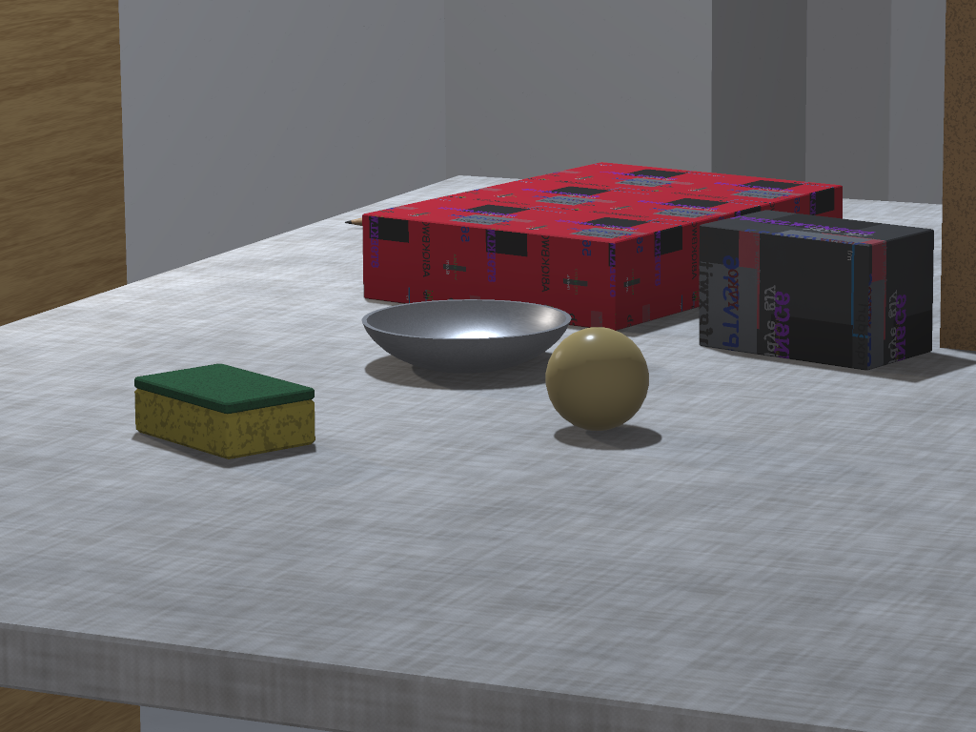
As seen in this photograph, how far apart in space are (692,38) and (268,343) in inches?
113.29

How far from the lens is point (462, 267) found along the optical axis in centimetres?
224.7

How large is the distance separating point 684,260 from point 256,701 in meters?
0.81

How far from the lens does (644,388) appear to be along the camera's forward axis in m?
1.90

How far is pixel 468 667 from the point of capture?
4.823ft

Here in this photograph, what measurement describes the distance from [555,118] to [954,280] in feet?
9.80

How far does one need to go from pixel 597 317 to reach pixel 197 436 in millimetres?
400

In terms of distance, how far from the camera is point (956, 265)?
211.0 centimetres

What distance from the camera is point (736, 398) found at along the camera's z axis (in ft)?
6.52

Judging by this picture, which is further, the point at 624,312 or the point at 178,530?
the point at 624,312

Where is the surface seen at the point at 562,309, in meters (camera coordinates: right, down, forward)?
(0.047, -0.036, 2.205)

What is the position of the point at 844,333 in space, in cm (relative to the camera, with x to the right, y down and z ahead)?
(21.2, -2.0, 206.5)

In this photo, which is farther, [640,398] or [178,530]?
[640,398]

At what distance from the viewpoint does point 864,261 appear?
2048 mm

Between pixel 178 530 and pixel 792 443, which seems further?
pixel 792 443

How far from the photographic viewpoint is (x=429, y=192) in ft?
9.01

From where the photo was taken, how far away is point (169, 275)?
2391 mm
